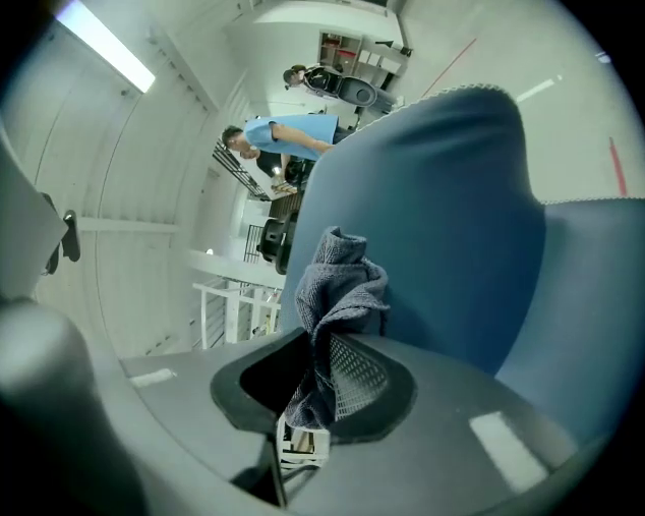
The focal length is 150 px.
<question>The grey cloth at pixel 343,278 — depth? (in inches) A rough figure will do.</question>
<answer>approx. 4 in</answer>
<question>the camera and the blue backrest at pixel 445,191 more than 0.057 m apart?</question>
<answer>yes</answer>
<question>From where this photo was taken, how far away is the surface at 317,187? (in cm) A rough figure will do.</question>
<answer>approx. 16 cm</answer>
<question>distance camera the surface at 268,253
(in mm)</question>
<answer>approx. 1122 mm</answer>
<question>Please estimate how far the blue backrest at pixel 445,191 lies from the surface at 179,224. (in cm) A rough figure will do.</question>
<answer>approx. 290 cm</answer>
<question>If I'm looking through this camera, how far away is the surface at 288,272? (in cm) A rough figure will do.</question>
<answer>approx. 18 cm</answer>
